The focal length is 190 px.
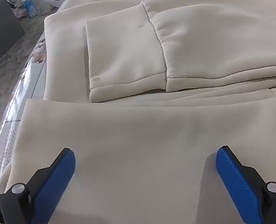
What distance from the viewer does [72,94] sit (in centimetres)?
15.3

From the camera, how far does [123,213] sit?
104 mm

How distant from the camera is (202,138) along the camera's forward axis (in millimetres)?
118

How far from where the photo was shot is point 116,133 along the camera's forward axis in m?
0.12

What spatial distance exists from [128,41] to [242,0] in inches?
6.77

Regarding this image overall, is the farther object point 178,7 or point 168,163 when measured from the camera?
point 178,7

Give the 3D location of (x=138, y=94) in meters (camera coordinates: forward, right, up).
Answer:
(0.148, 0.000, 0.013)

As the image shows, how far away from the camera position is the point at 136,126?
0.12 m

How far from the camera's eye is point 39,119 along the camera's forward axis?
5.14 inches

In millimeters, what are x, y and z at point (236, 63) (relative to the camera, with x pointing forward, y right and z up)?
(140, 82, 40)

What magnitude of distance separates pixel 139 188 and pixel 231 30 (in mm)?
171

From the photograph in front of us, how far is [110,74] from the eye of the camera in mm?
149

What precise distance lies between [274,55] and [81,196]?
19.3 cm

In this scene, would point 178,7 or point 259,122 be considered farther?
point 178,7

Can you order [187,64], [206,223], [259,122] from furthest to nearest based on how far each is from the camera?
[187,64] → [259,122] → [206,223]

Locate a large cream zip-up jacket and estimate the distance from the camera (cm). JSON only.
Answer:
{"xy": [191, 41], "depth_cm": 15.0}

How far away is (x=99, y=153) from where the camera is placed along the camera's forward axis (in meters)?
0.12

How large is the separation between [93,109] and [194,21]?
124 millimetres
